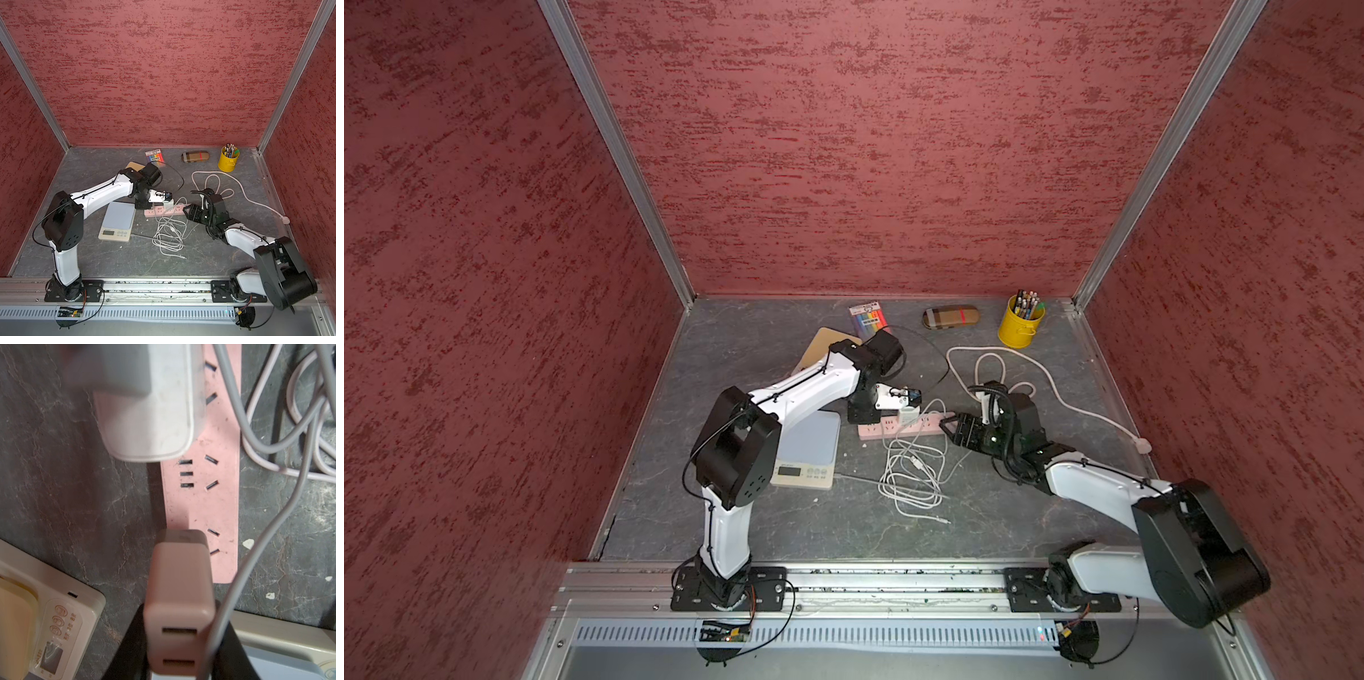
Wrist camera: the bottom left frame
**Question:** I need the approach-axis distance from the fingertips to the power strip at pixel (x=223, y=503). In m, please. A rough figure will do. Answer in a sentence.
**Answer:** The remaining forward travel before the fingers are even with the power strip at pixel (x=223, y=503) is 0.04 m.

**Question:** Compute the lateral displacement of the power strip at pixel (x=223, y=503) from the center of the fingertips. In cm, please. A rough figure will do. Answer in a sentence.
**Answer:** Relative to the jaws, the side-to-side position of the power strip at pixel (x=223, y=503) is 3 cm right.

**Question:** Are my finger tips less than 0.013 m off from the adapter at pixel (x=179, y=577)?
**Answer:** no

